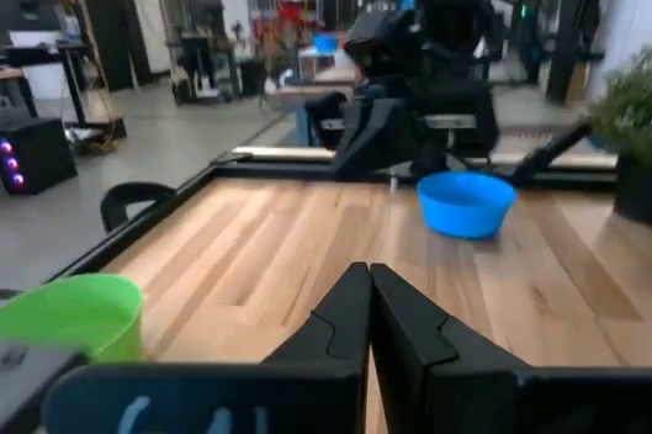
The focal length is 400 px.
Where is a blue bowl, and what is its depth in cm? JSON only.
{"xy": [454, 194], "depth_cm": 56.2}
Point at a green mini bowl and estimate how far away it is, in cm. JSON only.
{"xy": [79, 311], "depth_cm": 35.7}
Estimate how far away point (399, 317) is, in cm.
7.5
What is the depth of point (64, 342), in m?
0.35
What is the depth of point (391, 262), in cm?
45.4
